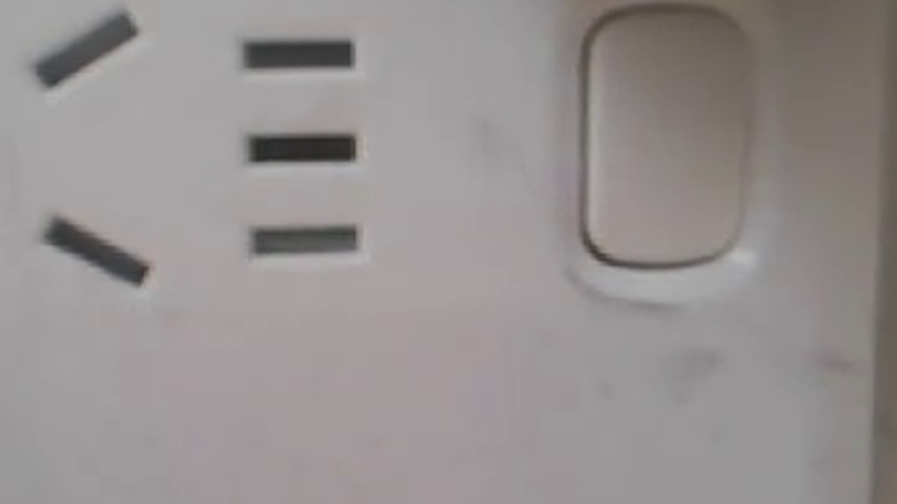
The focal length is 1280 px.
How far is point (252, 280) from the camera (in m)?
0.080
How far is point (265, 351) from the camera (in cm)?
8.1
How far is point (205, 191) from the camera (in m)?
0.079
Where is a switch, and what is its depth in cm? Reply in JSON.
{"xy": [670, 69], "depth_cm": 8.0}
